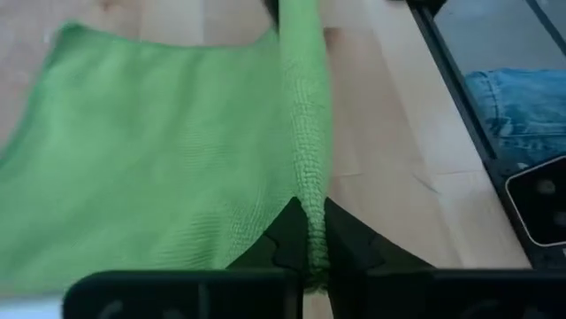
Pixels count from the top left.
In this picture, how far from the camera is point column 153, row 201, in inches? Approximately 6.1 in
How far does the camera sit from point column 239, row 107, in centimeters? Approximately 18.3 cm
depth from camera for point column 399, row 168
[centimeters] Approximately 18.7 cm
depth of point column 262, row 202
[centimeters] Approximately 15.2 cm
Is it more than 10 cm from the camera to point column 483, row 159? Yep
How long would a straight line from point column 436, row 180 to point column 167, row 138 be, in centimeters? Approximately 17.3 cm
